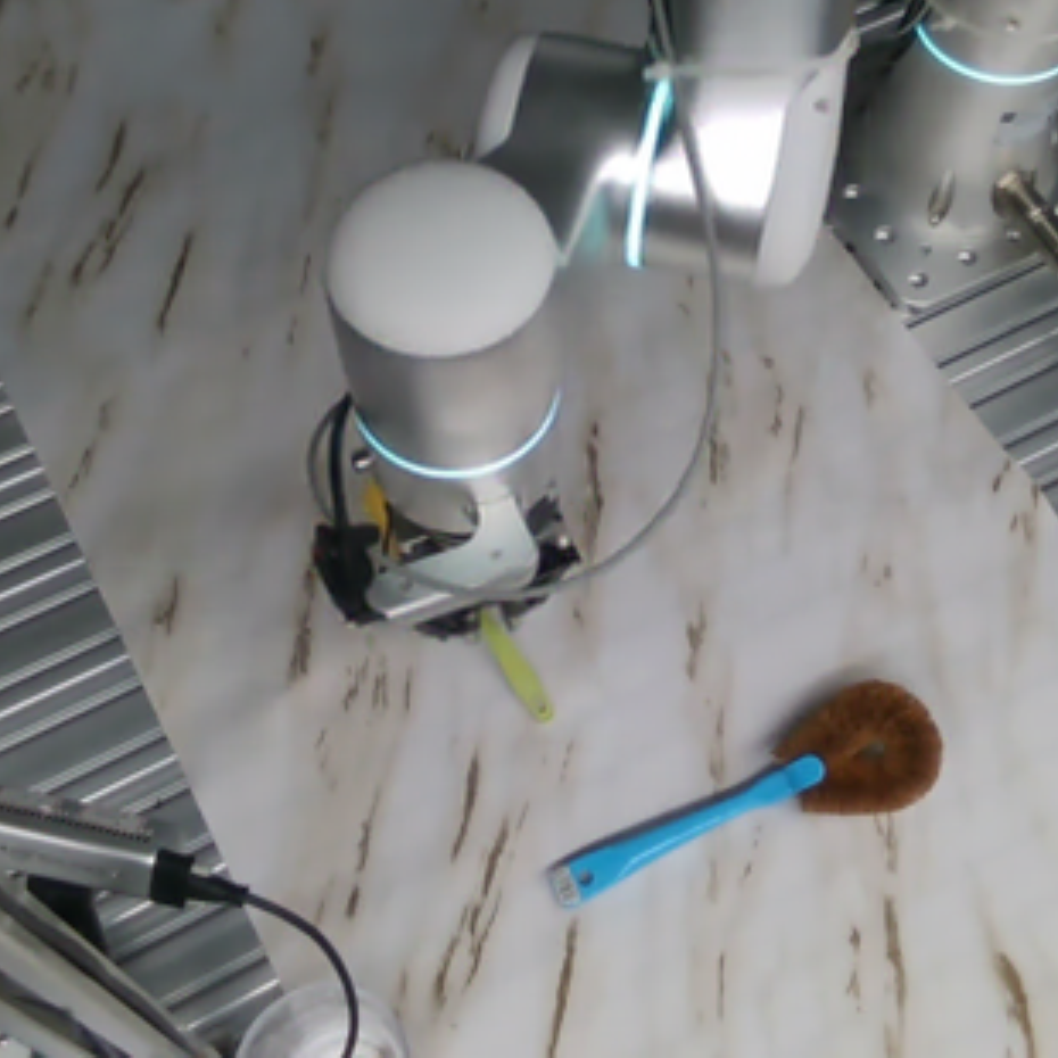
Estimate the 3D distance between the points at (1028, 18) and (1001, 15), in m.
0.018
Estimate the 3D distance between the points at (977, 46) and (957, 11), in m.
0.028
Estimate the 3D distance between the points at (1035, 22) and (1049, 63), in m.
0.049
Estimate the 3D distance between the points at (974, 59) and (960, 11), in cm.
3.9
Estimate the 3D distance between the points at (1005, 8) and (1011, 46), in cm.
3.4
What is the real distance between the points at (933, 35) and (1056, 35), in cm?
8.4
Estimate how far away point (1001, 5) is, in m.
1.024
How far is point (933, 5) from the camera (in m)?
1.072
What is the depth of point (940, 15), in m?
1.069
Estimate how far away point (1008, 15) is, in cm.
103.0
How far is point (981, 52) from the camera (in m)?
1.065
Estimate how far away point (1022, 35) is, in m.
1.043
